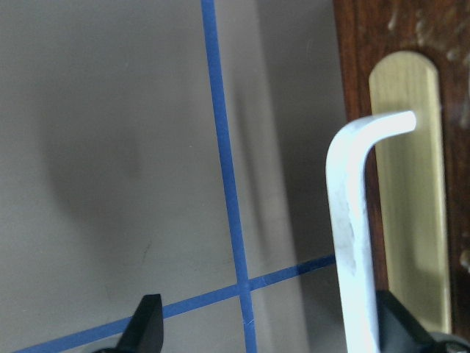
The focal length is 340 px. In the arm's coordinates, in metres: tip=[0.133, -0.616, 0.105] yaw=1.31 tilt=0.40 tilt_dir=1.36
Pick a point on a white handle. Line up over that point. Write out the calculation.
White handle: pixel (349, 220)
Where the gripper would land: (197, 241)
Error right in the picture ≈ 0.020 m
Error up in the picture ≈ 0.043 m
Picture right, in the arm's axes = (cos(yaw), sin(yaw)) = (cos(1.31), sin(1.31)) = (0.258, 0.966)
Picture up, in the arm's axes = (-sin(yaw), cos(yaw)) = (-0.966, 0.258)
Move = error right · picture right + error up · picture up = 0.020 · (0.258, 0.966) + 0.043 · (-0.966, 0.258) = (-0.036, 0.030) m
New position = tip + move = (0.133, -0.616) + (-0.036, 0.030) = (0.097, -0.586) m
Distance to move = √((-0.036)² + 0.030²) = 0.047 m
Already lined up (within 0.02 m)? 0.047 ≥ 0.02, so no
